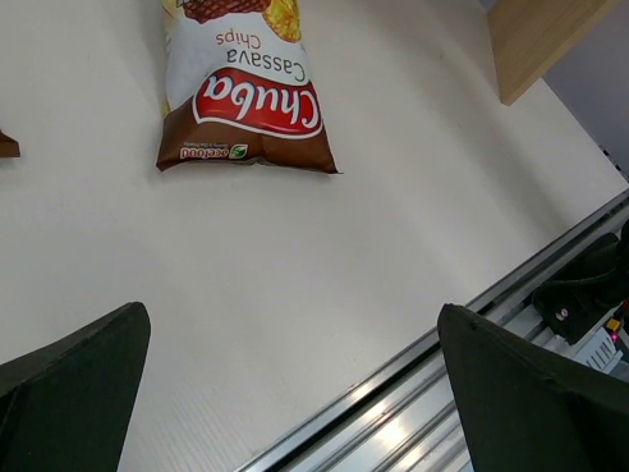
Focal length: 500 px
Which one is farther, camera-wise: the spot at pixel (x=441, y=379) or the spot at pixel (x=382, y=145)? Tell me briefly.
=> That's the spot at pixel (x=382, y=145).
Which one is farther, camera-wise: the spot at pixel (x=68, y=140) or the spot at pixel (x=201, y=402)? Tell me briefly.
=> That's the spot at pixel (x=68, y=140).
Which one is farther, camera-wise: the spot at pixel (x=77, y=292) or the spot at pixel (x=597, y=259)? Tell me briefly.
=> That's the spot at pixel (x=597, y=259).
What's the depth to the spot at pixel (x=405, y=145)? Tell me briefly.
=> Close to 23.2 in.
